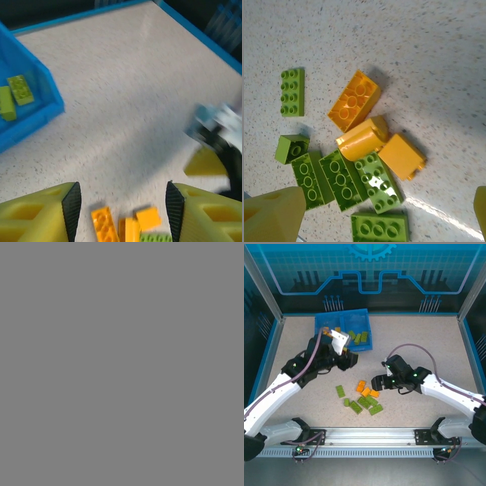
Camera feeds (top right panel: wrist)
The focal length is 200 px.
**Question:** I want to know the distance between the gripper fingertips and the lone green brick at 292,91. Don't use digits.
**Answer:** Two hundred twenty-four millimetres

